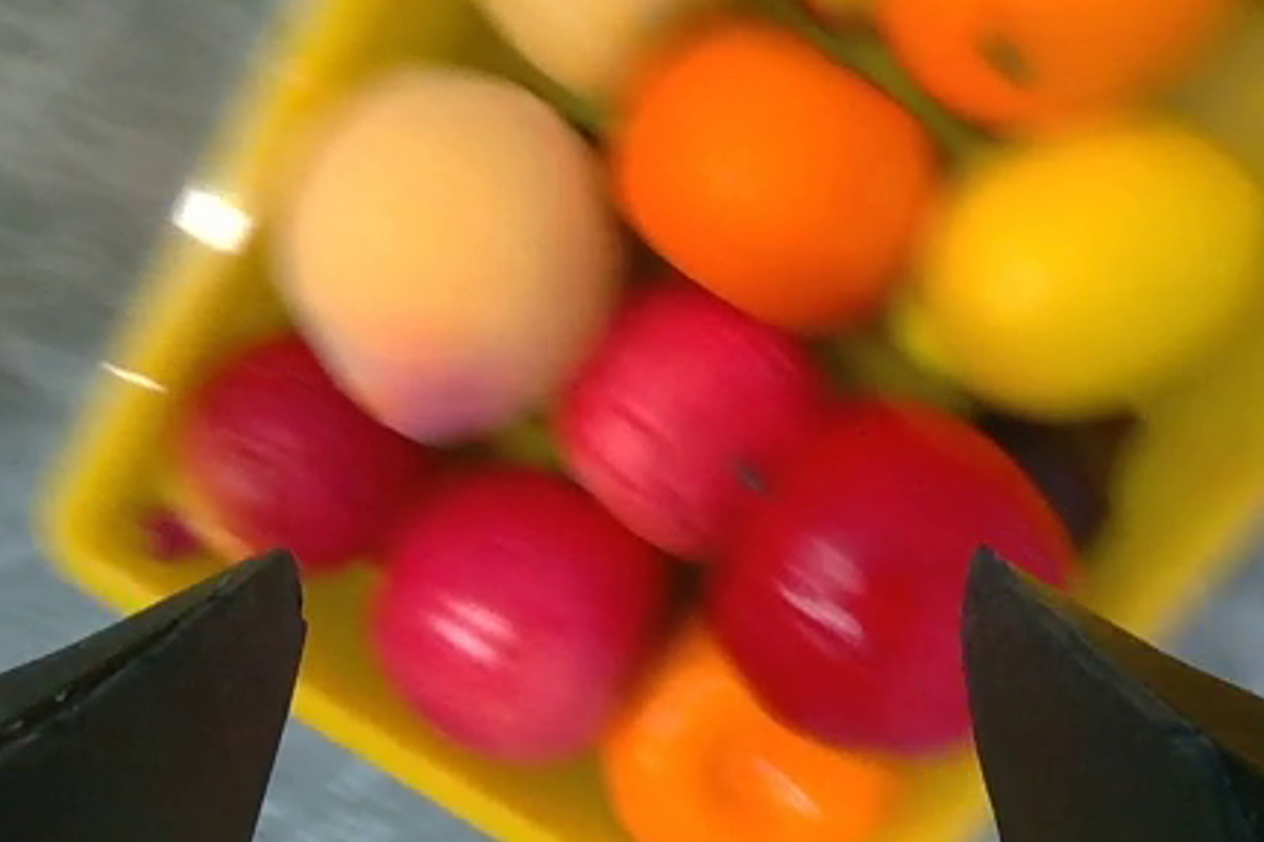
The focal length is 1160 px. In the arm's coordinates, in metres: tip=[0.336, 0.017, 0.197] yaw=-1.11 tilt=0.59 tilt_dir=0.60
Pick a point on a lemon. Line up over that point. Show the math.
Lemon: pixel (1083, 262)
Going straight down, the gripper lands at: (696, 363)
Gap right in the image ≈ 0.083 m
Gap up in the image ≈ 0.026 m
Image right, in the arm's axes = (cos(yaw), sin(yaw)) = (cos(-1.11), sin(-1.11)) = (0.445, -0.896)
Image up, in the arm's axes = (-sin(yaw), cos(yaw)) = (0.896, 0.445)
Move = gap right * image right + gap up * image up = 0.083 * (0.445, -0.896) + 0.026 * (0.896, 0.445) = (0.060, -0.063) m
Goal = tip + move = (0.336, 0.017) + (0.060, -0.063) = (0.396, -0.046) m
Length of the move = sqrt(0.060^2 + (-0.063)^2) = 0.087 m
Lined up before the move (within 0.02 m)? 0.087 >= 0.02, so no
